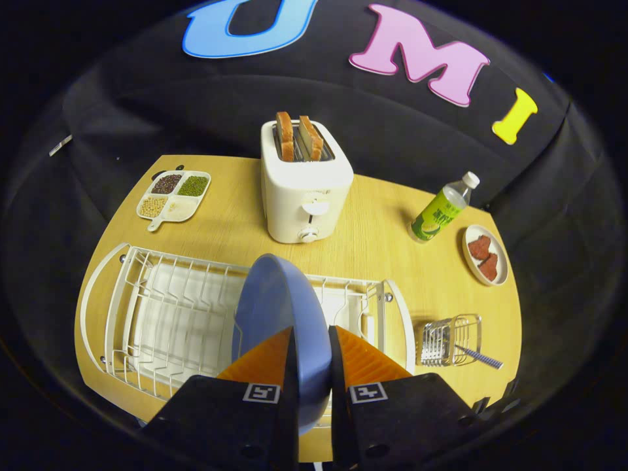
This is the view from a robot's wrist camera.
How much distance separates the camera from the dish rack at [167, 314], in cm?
25.5 centimeters.

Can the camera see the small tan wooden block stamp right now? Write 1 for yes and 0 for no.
0

